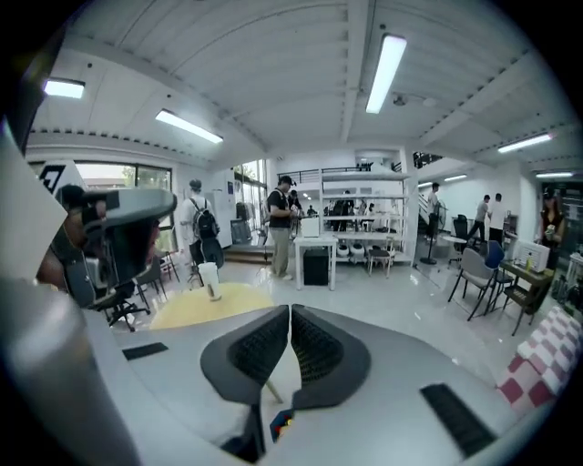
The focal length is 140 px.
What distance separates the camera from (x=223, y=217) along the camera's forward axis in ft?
13.83

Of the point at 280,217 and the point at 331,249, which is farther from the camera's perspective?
the point at 331,249

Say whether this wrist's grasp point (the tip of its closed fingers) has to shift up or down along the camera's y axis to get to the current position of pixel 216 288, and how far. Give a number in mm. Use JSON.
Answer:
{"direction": "down", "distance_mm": 213}

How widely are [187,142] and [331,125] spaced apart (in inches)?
121.61

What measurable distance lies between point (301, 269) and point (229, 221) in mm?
3256

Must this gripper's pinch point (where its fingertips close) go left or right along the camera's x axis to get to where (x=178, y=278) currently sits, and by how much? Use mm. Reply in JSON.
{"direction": "left", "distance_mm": 2225}

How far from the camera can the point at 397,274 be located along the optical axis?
2080mm

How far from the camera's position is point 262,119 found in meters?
2.05

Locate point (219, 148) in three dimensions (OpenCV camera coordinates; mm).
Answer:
(-1758, -2199, 2892)

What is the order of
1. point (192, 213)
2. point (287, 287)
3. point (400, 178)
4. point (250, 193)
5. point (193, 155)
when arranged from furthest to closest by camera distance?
point (250, 193) > point (193, 155) > point (400, 178) > point (287, 287) > point (192, 213)

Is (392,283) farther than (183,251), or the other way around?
(183,251)

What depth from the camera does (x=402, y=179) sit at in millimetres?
2451

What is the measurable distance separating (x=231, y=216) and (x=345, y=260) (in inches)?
163.27

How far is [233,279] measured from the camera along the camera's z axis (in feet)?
7.73

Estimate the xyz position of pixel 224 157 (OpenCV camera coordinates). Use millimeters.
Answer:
(-1914, -2294, 3479)

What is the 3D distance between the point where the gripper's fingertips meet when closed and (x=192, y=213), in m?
2.10

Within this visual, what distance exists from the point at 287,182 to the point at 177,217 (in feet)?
9.58

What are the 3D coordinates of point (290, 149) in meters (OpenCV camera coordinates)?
(-0.002, -2.157, 3.091)

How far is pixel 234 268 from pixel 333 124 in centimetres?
370.5

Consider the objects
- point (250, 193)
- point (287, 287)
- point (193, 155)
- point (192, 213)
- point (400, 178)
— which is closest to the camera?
point (192, 213)

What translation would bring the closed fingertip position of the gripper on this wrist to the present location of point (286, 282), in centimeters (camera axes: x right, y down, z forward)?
(-5.5, 71.3, 210.4)

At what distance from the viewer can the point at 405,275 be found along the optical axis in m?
1.99

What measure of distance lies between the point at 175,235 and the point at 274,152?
3333mm

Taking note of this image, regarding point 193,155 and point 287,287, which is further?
point 193,155

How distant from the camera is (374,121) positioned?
1.98 m

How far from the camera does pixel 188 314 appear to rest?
1.656 ft

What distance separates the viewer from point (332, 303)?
5.238ft
